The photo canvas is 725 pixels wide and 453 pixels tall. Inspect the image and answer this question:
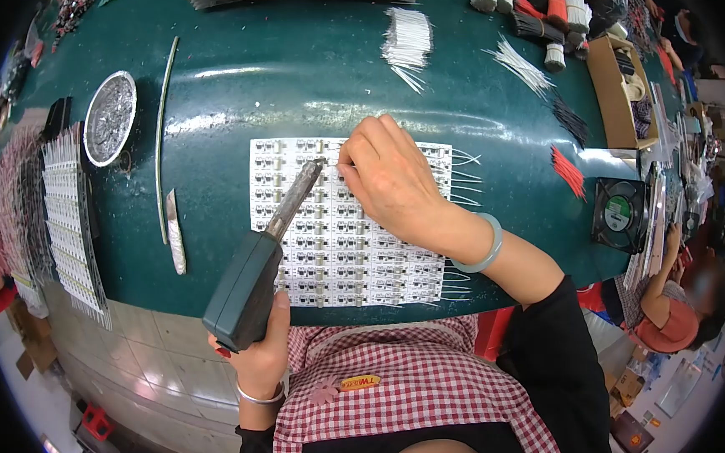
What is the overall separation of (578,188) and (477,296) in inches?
10.08

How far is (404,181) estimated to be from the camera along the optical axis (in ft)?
0.712

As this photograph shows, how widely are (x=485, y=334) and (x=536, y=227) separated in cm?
49.5

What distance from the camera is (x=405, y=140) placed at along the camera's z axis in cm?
23.0

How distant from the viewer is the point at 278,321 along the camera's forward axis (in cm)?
20.3

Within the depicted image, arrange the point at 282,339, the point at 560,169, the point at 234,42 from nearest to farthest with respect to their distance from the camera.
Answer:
1. the point at 282,339
2. the point at 234,42
3. the point at 560,169

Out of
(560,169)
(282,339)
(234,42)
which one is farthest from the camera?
(560,169)

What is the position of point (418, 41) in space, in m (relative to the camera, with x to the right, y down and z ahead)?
(0.068, -0.220, 0.244)

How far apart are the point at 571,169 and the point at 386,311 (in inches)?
14.42

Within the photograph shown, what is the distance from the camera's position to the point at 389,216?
22.9cm

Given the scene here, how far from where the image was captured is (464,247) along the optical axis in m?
0.239

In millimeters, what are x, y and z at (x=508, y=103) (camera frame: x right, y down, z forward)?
(201, -168, 283)

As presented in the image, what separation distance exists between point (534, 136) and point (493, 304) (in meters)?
0.255

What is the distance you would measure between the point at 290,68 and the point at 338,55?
57 millimetres

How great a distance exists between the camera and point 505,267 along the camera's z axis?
24.8 centimetres

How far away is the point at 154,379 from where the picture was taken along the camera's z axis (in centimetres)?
118.5

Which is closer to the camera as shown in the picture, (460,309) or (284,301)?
(284,301)

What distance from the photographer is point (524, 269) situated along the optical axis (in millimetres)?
246

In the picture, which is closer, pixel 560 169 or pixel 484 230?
pixel 484 230

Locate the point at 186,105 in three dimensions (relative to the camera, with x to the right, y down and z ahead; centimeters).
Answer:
(-21.6, -14.6, 23.4)

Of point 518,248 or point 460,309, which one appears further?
point 460,309

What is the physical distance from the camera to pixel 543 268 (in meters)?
0.251

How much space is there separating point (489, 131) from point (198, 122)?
0.361 metres
